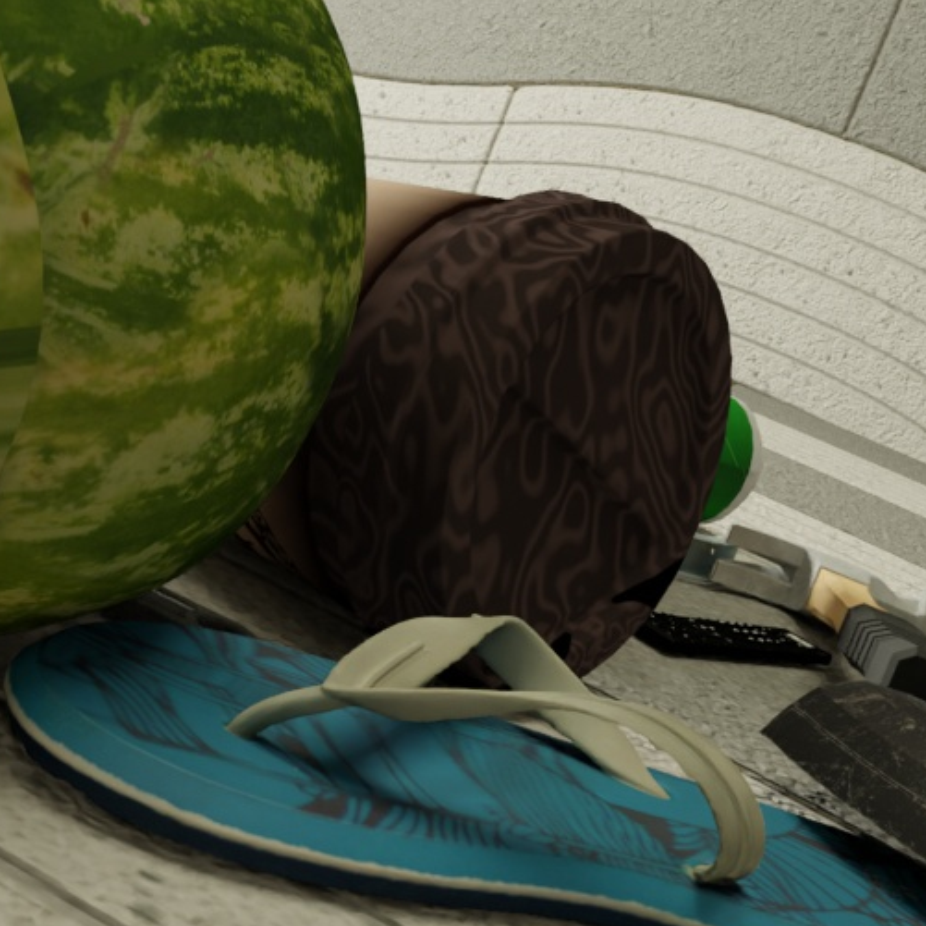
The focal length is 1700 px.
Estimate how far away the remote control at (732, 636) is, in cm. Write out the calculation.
Edge pixels: (638, 629), (831, 655)
Real size parallel to the image plane ≈ 9.1 cm
Size in pixels = √((831 − 638)² + (655 − 629)²) = 195 px
Distance from the camera = focal length × real size / size in pixels = 1700 × 9.1 / 195 = 79.3 cm
